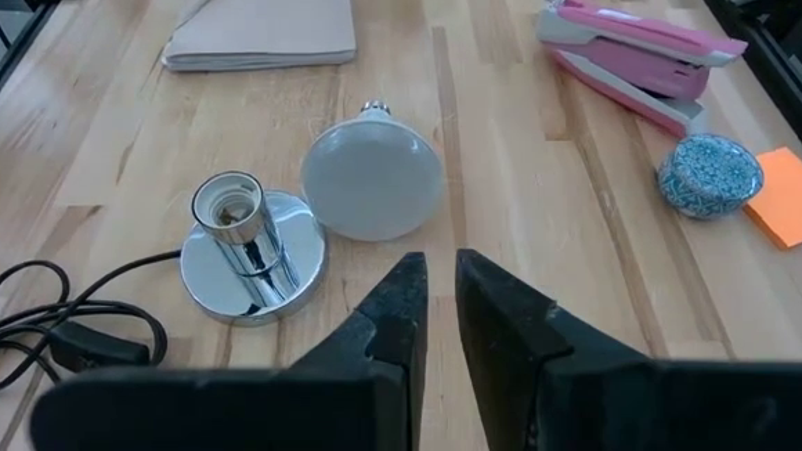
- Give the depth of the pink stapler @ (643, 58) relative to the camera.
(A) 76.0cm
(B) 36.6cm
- (B)
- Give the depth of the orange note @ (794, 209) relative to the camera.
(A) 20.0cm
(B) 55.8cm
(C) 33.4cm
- (C)
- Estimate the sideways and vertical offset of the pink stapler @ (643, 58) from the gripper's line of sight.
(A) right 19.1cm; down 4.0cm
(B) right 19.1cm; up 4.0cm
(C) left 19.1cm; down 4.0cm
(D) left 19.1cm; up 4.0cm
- (B)
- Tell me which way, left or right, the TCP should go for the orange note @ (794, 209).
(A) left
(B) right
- (B)
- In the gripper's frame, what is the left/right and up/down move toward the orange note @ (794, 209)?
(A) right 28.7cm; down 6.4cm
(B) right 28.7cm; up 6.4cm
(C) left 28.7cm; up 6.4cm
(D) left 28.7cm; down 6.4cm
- (A)
